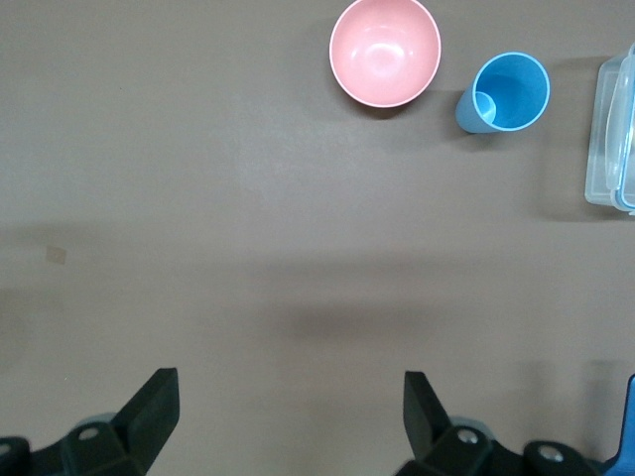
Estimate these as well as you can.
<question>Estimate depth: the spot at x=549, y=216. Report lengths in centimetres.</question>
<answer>Approximately 53.6 cm.</answer>
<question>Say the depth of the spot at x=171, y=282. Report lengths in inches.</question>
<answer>Around 22.2 in.</answer>
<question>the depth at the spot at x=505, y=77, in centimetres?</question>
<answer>Estimated at 46.2 cm.</answer>
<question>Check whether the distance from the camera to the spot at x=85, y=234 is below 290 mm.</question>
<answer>no</answer>
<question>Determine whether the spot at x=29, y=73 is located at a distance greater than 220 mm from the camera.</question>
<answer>yes</answer>
